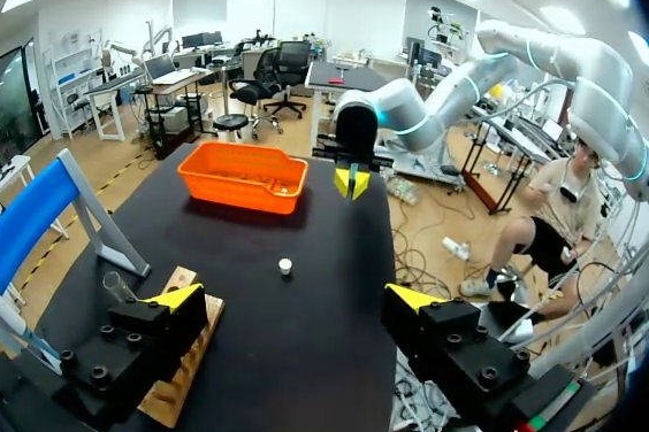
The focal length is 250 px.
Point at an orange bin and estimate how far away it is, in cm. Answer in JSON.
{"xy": [226, 180], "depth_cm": 50.8}
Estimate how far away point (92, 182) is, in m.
1.85
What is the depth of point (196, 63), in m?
4.39
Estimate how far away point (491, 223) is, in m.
1.65
